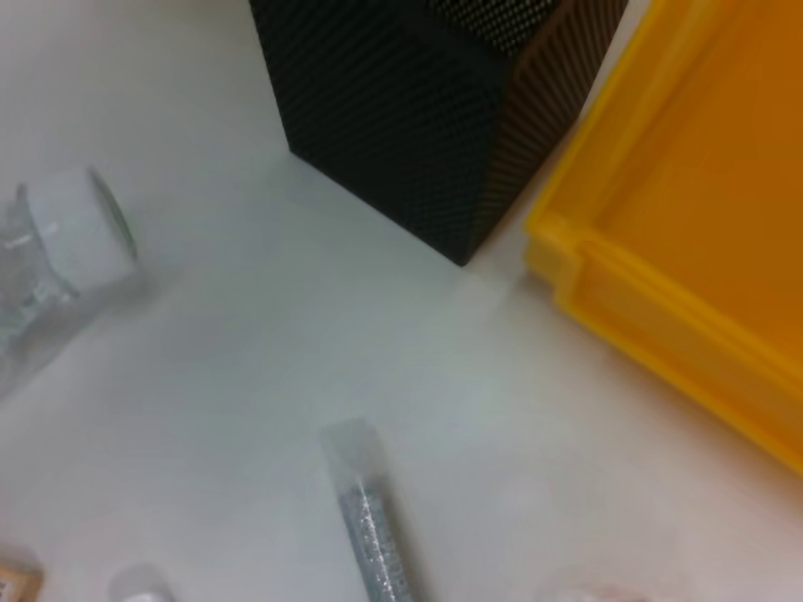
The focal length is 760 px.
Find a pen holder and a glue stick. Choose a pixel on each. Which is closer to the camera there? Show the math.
Pen holder: pixel (427, 100), depth ≈ 16.9 cm
Glue stick: pixel (370, 526), depth ≈ 21.3 cm
Comparison: 16.9 < 21.3
Answer: pen holder
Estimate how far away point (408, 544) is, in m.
0.217
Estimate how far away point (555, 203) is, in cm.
18.5
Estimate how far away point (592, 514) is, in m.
0.221
